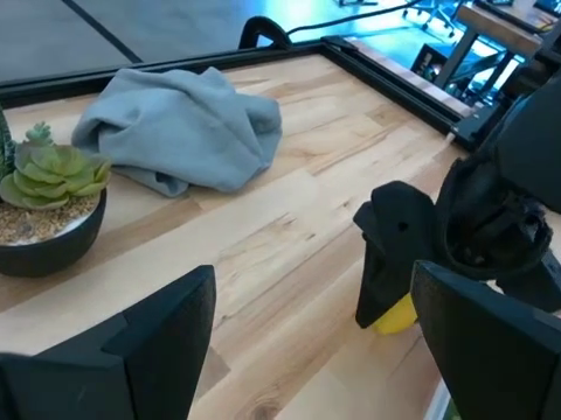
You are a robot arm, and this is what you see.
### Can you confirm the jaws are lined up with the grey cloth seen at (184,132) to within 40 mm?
No.

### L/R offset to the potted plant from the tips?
Left 181 mm.

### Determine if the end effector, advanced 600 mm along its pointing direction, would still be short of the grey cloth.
No.

